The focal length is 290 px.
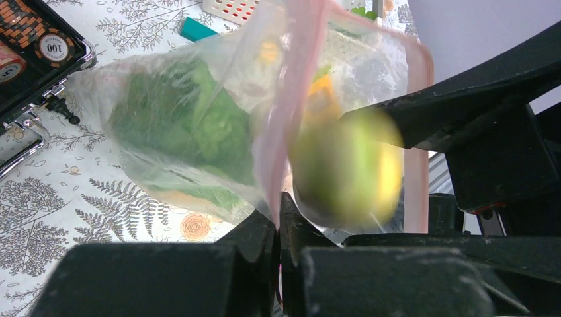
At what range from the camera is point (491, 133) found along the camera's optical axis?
0.493 ft

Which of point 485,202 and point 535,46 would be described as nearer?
point 535,46

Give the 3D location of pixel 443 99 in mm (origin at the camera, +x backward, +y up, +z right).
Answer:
(-131, 29, 75)

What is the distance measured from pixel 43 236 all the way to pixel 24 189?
5.5 cm

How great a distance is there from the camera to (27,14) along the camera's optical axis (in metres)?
0.286

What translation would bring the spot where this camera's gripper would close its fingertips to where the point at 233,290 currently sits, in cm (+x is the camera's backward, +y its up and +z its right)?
(11.1, 0.1, -0.4)

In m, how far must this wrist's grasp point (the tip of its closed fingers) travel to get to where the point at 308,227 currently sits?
0.055

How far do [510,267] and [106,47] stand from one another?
432mm

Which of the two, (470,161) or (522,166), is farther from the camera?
(470,161)

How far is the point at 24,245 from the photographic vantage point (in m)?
0.302

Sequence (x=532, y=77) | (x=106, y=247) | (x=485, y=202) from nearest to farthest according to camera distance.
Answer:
(x=106, y=247), (x=532, y=77), (x=485, y=202)

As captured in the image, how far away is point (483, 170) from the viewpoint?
0.499 ft

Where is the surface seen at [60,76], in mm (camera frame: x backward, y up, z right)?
(-295, 90, -232)

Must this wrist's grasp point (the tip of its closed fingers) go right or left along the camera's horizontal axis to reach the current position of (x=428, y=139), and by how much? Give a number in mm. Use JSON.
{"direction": "right", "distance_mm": 84}

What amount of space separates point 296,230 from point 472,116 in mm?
113

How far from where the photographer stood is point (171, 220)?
0.376 m

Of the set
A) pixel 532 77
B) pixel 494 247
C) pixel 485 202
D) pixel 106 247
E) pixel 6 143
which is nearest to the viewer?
pixel 106 247

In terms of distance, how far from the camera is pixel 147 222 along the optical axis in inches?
14.26

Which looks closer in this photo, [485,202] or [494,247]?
[494,247]

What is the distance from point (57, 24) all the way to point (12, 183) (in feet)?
0.584

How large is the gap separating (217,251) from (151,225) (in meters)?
0.373

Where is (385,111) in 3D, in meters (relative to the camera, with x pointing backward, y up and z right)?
(-0.139, 0.025, 0.051)

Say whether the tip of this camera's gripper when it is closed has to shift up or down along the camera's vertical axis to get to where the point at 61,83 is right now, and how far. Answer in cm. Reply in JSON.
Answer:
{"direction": "up", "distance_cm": 10.1}

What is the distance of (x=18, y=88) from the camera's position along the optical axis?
0.953ft

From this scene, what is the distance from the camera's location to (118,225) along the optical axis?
1.134 feet

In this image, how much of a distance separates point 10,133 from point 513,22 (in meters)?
0.822

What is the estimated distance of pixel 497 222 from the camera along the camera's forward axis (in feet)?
0.488
